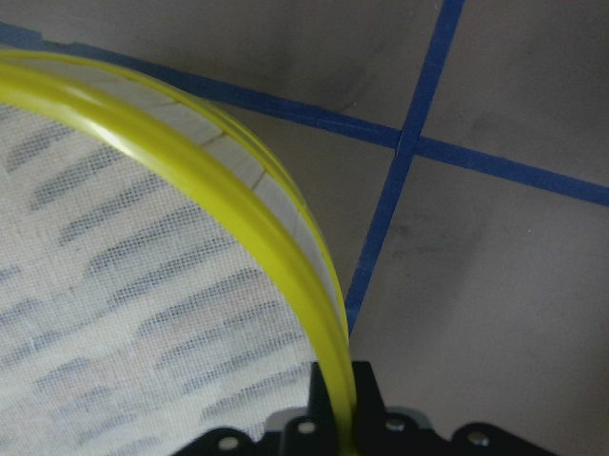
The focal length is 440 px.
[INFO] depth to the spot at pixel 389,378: 0.277 m.
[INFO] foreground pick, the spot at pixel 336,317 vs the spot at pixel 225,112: The spot at pixel 336,317.
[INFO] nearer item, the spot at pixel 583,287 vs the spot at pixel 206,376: The spot at pixel 206,376.
